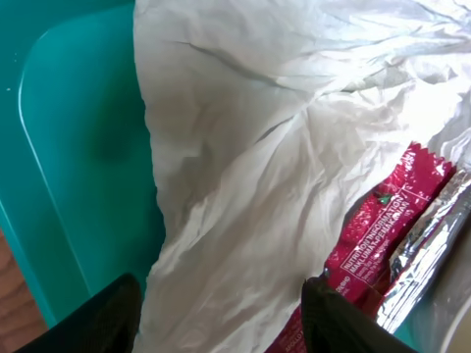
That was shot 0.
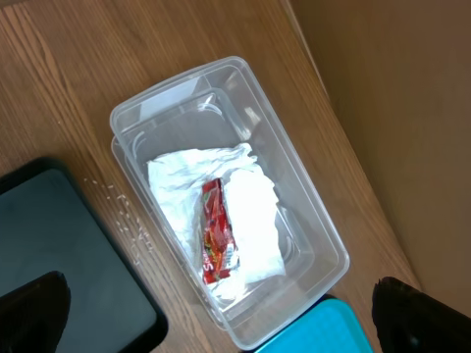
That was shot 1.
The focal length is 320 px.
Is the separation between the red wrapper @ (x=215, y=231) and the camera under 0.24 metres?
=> no
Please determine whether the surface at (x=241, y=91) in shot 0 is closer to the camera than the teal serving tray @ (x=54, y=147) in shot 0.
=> yes
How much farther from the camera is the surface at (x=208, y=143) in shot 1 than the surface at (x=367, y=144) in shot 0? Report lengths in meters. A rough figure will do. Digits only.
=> 0.38
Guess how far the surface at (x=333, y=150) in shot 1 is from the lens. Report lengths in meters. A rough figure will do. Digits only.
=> 0.56
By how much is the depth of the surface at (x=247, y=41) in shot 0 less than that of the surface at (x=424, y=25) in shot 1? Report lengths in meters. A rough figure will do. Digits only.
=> 0.30
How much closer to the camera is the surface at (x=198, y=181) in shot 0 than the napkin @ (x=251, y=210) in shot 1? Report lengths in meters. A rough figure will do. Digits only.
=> 0.34
